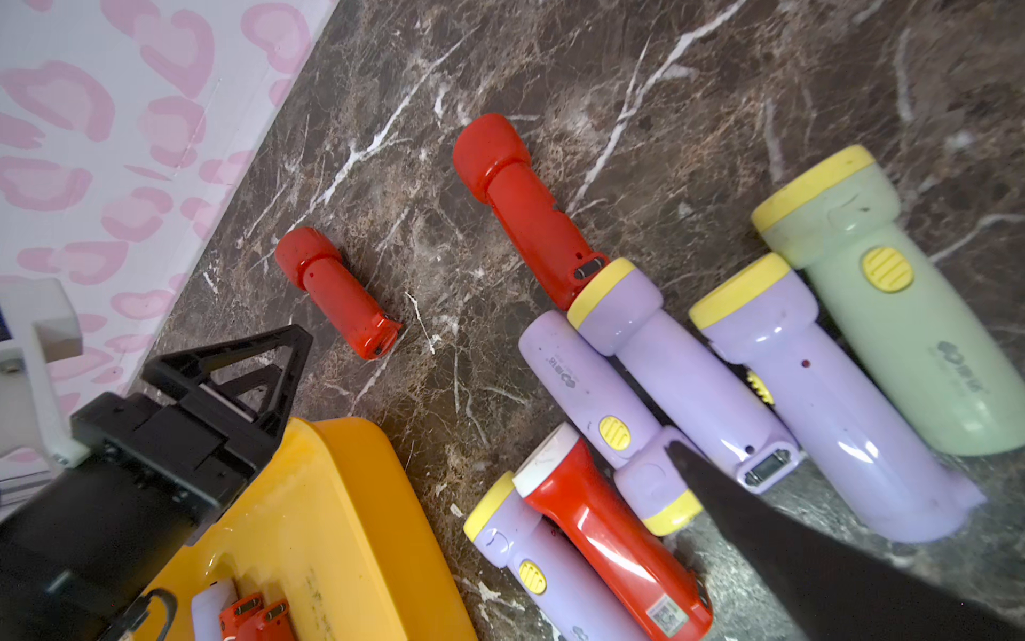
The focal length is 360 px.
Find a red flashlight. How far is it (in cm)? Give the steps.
Location: (489, 154)
Opposite edges: (504, 227), (550, 193)
Apparent size = sqrt((550 - 504)^2 + (227 - 193)^2) = 57 px
Actual size ≈ 3.3 cm
Depth = focal length * actual size / apparent size = 360 * 3.3 / 57 = 20.8 cm
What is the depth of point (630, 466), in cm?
17.0
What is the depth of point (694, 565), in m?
0.18
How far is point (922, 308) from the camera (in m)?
0.13
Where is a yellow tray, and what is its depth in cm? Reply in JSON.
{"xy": [325, 537], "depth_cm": 27.6}
